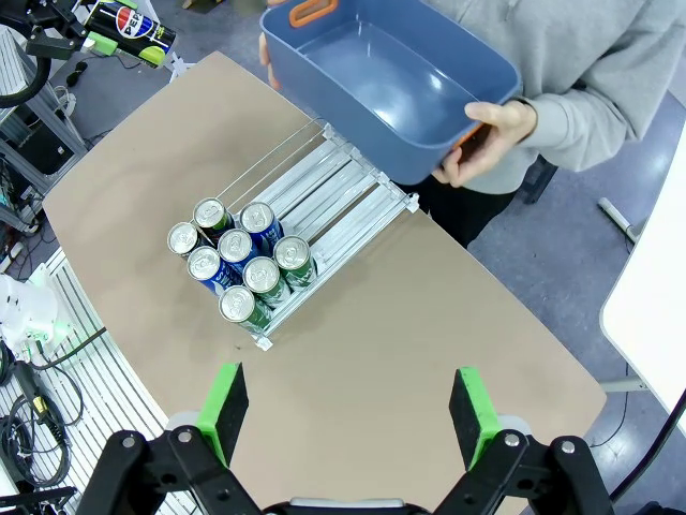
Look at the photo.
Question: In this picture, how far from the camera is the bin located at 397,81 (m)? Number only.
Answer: 0.502

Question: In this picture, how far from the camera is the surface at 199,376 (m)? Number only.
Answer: 0.624

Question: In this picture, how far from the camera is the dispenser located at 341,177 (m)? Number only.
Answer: 0.719

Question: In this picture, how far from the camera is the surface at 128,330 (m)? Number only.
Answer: 0.650

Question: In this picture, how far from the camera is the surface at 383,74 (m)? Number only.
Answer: 0.504

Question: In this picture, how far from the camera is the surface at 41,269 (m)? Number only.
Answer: 0.818

